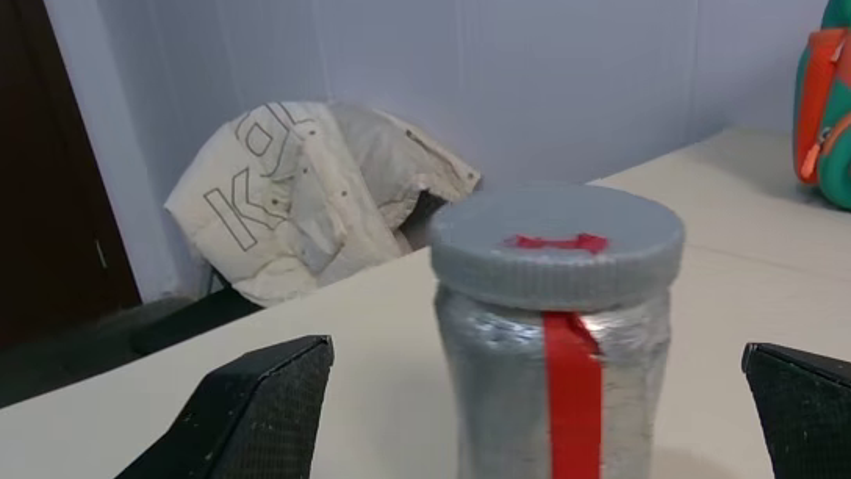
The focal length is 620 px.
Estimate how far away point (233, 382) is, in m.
0.076
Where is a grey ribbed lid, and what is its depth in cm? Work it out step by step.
Position in the image: (477, 259)
Edges: (430, 242), (680, 251)
Apparent size = sqrt((680 - 430)^2 + (251 - 242)^2) = 250 px
Physical size: about 5.0 cm
Distance = focal length * physical size / apparent size = 620 * 5.0 / 250 = 12.4 cm
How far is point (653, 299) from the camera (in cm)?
12.0
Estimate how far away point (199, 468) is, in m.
0.063
